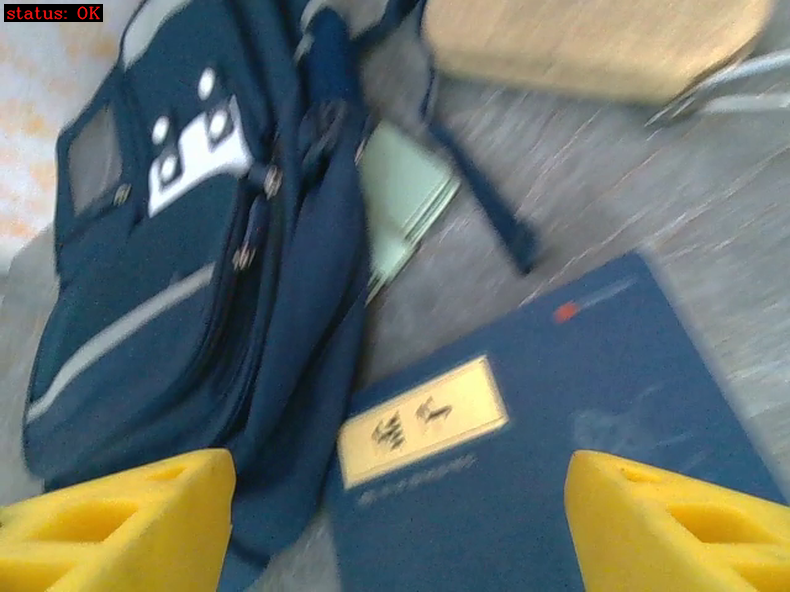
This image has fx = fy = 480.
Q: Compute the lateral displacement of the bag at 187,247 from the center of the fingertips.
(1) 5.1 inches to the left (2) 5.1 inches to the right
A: 1
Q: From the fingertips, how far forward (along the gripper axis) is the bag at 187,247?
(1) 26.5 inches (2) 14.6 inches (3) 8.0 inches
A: 3
